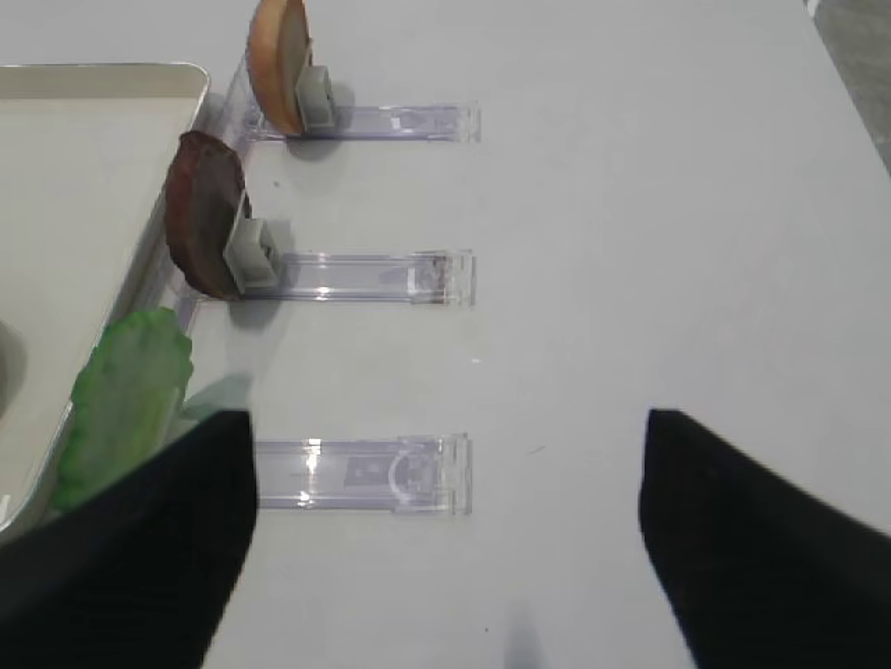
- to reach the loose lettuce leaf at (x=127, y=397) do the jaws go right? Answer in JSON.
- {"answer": false}
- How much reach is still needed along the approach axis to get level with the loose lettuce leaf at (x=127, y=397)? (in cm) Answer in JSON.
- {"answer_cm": 14.7}
